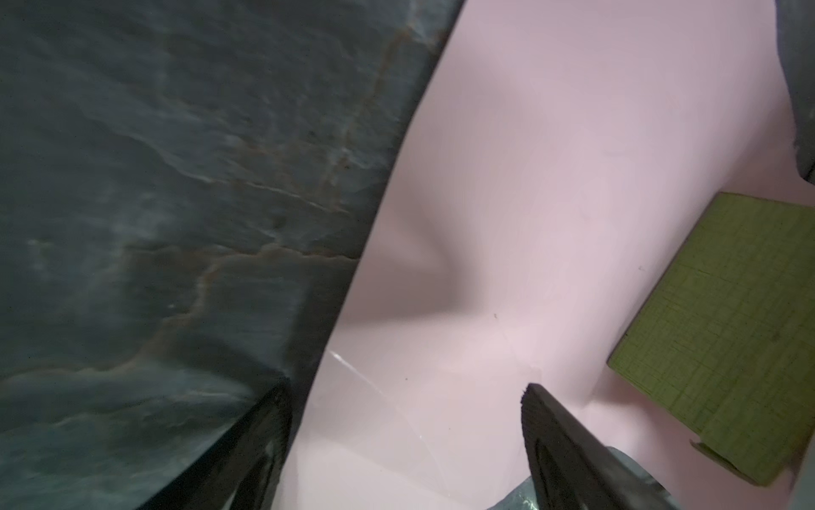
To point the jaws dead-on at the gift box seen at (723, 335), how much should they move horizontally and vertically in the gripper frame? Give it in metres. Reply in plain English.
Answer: To line the gripper up with the gift box seen at (723, 335) in its own frame, it should move 0.181 m to the right and 0.029 m down.
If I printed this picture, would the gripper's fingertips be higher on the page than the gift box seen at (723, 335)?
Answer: No.
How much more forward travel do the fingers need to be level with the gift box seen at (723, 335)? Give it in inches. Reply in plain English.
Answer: Measured along the approach axis, the fingertips are short of the gift box seen at (723, 335) by 2.3 in.
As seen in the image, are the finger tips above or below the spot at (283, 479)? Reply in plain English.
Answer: In the image, the finger tips are above the spot at (283, 479).
